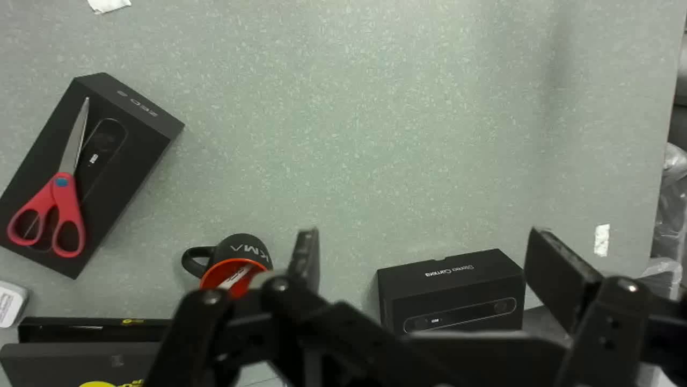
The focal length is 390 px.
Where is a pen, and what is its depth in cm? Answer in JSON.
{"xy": [236, 275], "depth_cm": 49.9}
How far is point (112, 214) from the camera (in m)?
0.423
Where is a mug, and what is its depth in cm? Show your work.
Pixel: (240, 249)
Edge pixels: (198, 277), (269, 254)
Apparent span = √((269 - 198)² + (277 - 254)²) = 75 px
Real span ≈ 8.6 cm
Depth = focal length × real span / apparent span = 390 × 8.6 / 75 = 44.7 cm
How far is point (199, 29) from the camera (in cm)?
44.4
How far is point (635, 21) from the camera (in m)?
0.537
